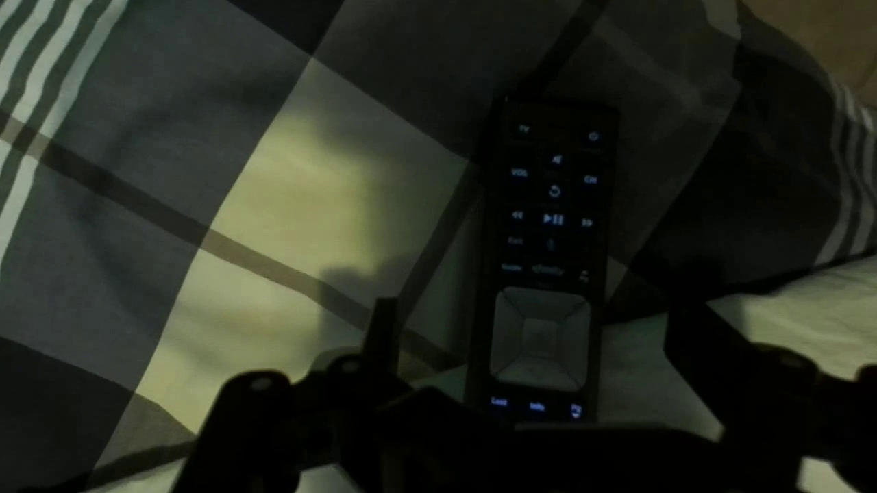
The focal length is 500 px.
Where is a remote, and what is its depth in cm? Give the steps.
Pixel: (545, 257)
Opposite edges: (482, 255), (606, 264)
Size in the image = √((606 - 482)² + (264 - 255)²) = 124 px
Physical size ≈ 4.3 cm
Depth = focal length × physical size / size in the image = 500 × 4.3 / 124 = 17.3 cm
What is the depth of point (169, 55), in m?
0.185
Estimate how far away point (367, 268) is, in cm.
20.1
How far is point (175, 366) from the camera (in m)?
0.203
